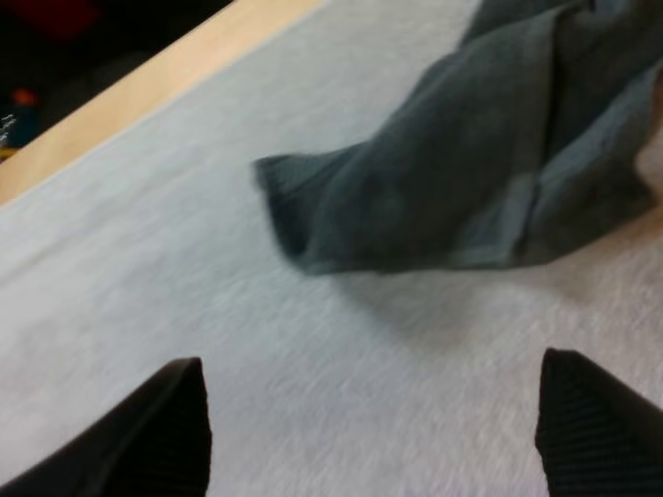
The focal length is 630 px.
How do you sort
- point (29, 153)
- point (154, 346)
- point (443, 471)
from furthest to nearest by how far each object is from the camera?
point (29, 153), point (154, 346), point (443, 471)

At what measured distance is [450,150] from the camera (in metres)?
0.316

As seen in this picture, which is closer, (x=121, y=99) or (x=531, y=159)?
(x=531, y=159)

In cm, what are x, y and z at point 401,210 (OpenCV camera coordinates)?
(3.2, -2.5, 32.5)

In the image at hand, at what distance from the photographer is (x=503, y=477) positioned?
0.281 metres

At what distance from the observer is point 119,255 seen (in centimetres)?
48.9

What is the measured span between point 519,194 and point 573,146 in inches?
1.29

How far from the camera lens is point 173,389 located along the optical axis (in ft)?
0.321

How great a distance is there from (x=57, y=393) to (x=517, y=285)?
380mm

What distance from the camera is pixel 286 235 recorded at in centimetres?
38.6

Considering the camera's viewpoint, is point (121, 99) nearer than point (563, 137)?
No

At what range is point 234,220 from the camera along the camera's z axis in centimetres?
42.2

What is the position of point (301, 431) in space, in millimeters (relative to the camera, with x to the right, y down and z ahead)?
(-20, 96, 349)

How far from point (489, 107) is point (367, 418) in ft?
0.554

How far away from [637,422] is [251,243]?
0.339 meters

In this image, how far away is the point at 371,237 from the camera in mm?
335

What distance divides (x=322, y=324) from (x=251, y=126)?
154 millimetres

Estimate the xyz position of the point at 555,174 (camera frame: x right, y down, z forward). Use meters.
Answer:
(0.102, -0.039, 0.298)

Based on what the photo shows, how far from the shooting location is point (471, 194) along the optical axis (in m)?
0.317

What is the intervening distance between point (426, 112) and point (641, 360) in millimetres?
152

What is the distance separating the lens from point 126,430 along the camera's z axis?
85 millimetres

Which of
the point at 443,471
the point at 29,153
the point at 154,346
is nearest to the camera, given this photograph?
the point at 443,471

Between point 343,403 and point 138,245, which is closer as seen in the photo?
point 343,403
